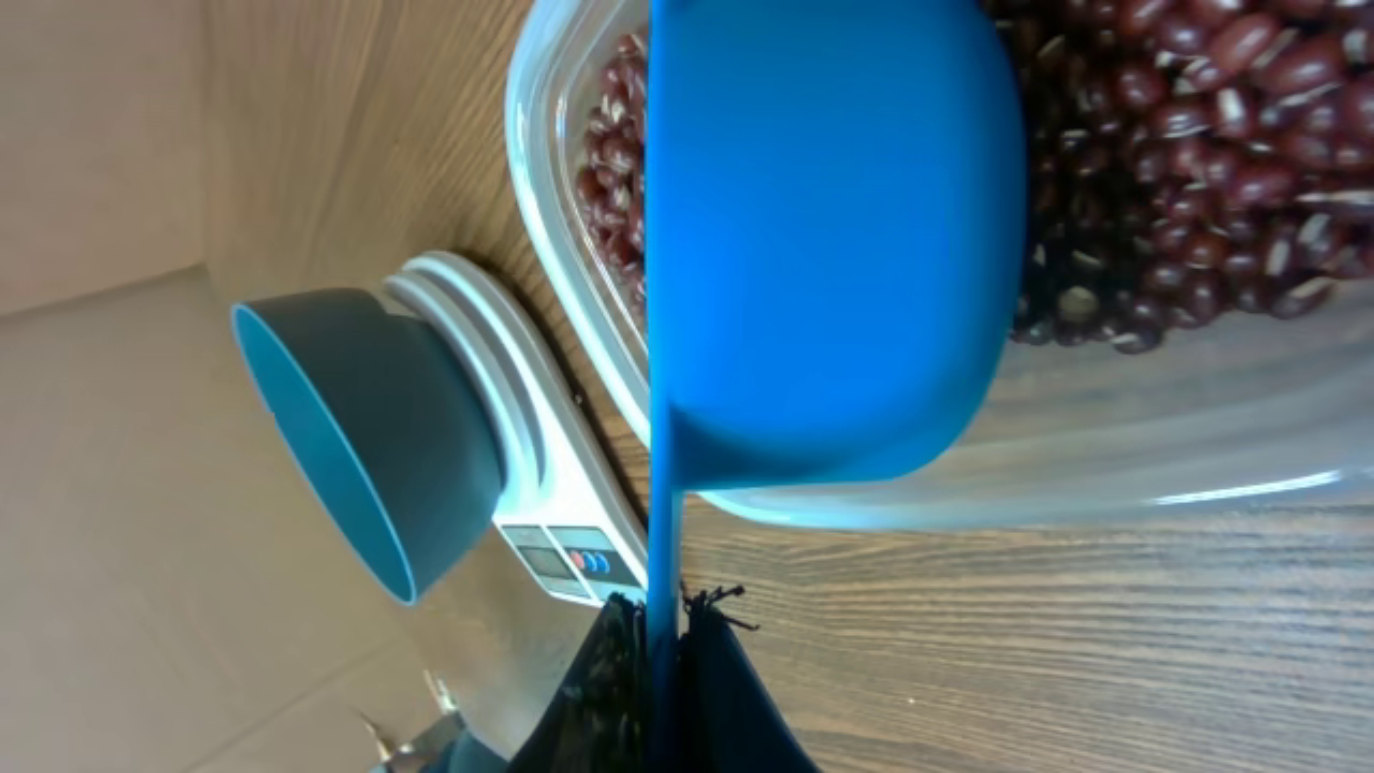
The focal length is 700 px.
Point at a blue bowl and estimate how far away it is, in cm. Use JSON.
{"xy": [370, 396], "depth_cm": 28.1}
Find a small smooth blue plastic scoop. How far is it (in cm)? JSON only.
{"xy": [838, 142], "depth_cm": 8.3}
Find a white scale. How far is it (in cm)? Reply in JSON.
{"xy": [565, 518], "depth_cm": 36.5}
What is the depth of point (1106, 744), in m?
0.204
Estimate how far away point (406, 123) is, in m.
0.345
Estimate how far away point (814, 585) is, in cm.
27.3
